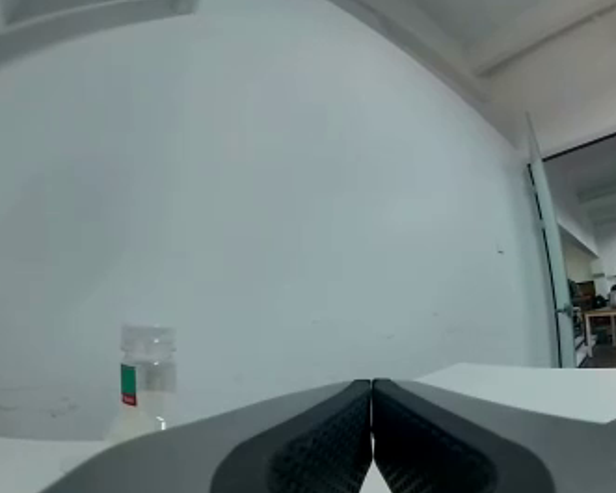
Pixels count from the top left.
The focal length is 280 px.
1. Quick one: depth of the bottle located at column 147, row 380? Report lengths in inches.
7.2
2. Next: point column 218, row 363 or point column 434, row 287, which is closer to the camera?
point column 218, row 363
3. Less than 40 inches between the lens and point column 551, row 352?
Nope
